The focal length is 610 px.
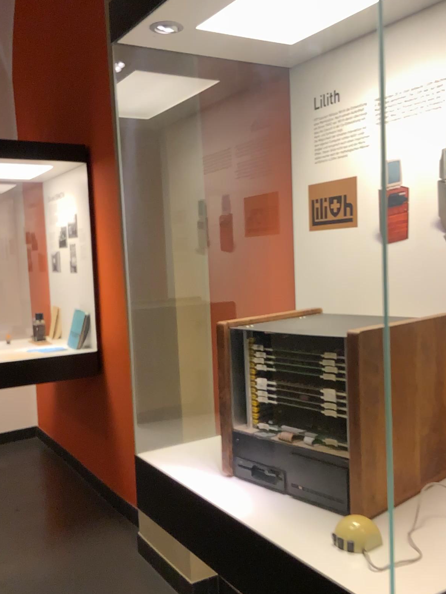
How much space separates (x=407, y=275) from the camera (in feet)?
5.02

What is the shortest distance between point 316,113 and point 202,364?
1.07 meters

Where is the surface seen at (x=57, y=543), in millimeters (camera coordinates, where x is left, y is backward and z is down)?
(835, -3055, 1245)

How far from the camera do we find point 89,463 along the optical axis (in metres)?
3.89

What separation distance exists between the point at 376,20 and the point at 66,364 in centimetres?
263

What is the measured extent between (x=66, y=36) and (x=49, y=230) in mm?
1227

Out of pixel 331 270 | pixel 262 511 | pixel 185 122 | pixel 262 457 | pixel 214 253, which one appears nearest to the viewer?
pixel 262 511

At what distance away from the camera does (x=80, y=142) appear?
3517 mm

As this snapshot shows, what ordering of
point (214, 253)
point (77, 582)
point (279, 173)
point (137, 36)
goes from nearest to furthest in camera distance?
1. point (137, 36)
2. point (279, 173)
3. point (214, 253)
4. point (77, 582)

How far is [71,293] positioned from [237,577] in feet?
9.65

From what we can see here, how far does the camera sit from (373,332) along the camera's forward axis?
1.21 meters

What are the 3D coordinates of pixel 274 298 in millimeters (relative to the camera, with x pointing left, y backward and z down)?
(-168, -2009, 6)

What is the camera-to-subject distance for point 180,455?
5.73 ft

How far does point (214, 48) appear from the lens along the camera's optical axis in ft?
5.17

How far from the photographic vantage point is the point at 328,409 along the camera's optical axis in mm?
1313

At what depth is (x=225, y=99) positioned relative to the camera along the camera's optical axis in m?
2.26

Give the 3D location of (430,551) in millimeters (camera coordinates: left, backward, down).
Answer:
(-362, -1063, 444)

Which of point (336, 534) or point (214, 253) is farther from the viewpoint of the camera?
point (214, 253)

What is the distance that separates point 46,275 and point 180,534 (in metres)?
3.09

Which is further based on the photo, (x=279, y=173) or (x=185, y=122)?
(x=185, y=122)

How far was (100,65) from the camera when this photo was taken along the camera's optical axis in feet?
10.5

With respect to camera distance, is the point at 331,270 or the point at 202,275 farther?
the point at 202,275

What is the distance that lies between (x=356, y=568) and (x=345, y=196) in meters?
1.02
